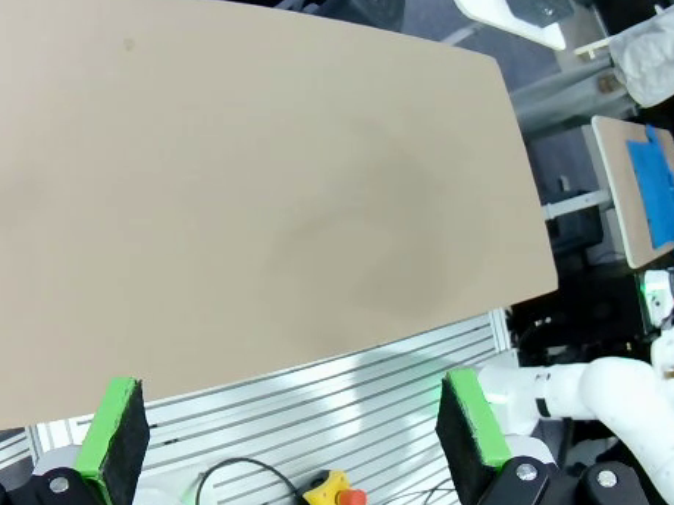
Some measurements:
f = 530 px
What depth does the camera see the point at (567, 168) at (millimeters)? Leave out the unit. 3207
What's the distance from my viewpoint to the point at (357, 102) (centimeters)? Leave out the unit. 93.1
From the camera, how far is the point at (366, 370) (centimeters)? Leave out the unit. 99.6
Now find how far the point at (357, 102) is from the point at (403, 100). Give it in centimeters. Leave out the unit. 12.3
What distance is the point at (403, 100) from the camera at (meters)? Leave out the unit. 1.008
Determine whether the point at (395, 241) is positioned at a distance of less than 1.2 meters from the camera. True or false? True.
